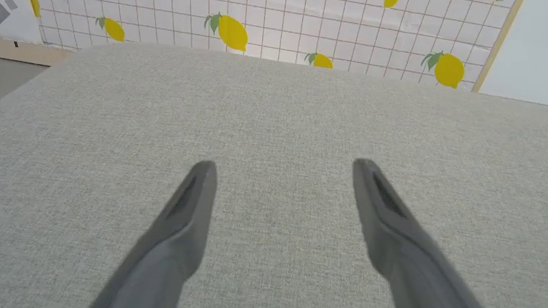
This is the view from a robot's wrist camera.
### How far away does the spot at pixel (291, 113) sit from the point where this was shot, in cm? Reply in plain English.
Measured from the camera, the spot at pixel (291, 113) is 34.3 centimeters away.

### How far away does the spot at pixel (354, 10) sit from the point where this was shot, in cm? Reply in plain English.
Measured from the camera, the spot at pixel (354, 10) is 88.7 centimeters away.

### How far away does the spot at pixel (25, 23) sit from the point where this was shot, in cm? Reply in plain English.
Measured from the camera, the spot at pixel (25, 23) is 102.1 centimeters away.

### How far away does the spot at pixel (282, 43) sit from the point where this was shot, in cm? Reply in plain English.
Measured from the camera, the spot at pixel (282, 43) is 96.3 centimeters away.

